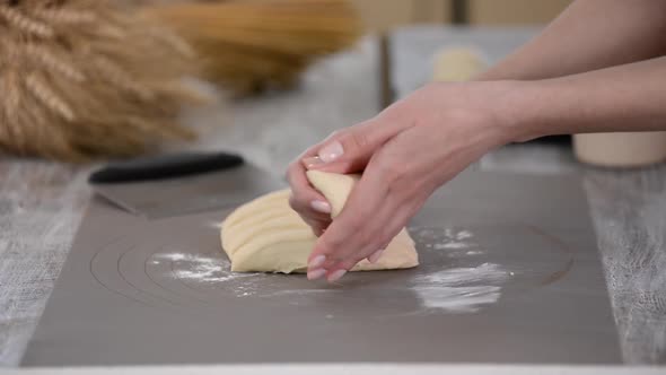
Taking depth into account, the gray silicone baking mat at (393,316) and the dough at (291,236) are 118mm apart.
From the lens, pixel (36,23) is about 1371mm away.
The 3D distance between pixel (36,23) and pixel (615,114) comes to 593mm.
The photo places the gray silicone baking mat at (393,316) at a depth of 1029mm.
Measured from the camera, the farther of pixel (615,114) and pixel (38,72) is pixel (38,72).
